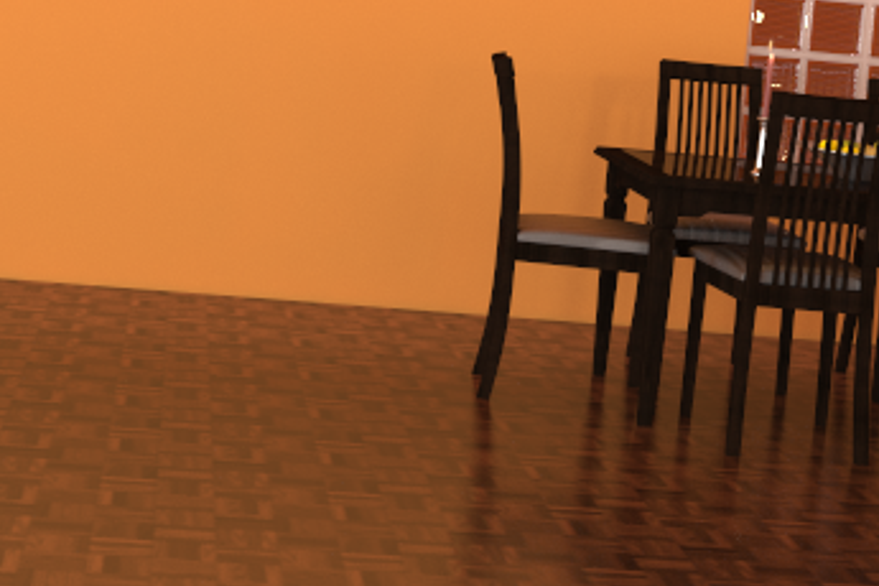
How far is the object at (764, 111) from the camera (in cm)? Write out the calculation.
Endpoints: (769, 47), (761, 164)
Physical size ≈ 27.9 cm
Size in the image = √((769 - 761)² + (164 - 47)²) = 117 px
Focal length ≈ 2260 px
Depth = focal length × physical size / size in the image = 2260 × 27.9 / 117 = 538.9 cm
